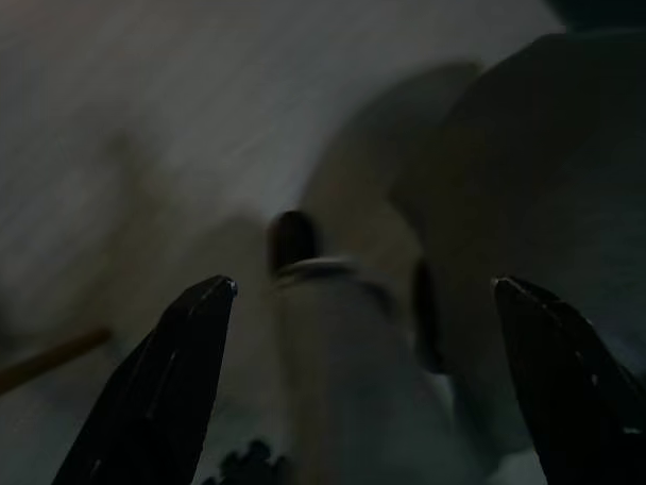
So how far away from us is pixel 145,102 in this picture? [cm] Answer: 57 centimeters from the camera.
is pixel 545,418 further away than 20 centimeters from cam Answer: no
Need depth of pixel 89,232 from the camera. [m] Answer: 0.57 meters from the camera.
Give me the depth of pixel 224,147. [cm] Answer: It's about 59 centimeters away.
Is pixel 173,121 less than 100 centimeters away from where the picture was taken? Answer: yes
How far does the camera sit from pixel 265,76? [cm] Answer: Depth: 59 centimeters.
